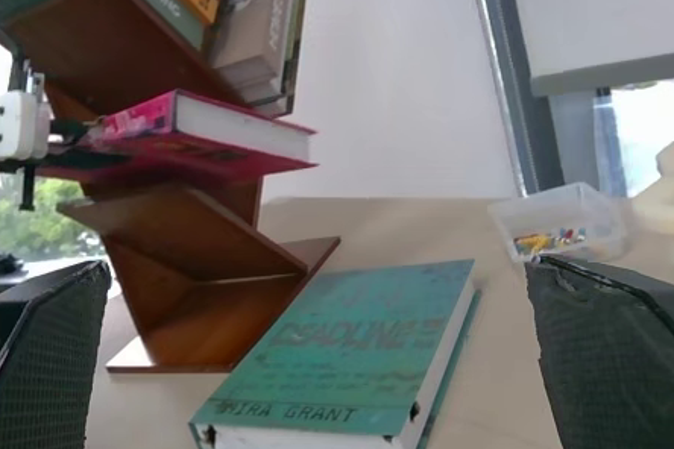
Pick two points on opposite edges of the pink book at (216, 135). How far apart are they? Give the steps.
Actual size ≈ 18.5 cm
Edges: (85, 135), (310, 135)
Size in the image = 310 − 85 = 225 px
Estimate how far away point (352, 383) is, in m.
0.411
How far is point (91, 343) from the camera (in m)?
0.095
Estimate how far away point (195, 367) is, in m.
0.567
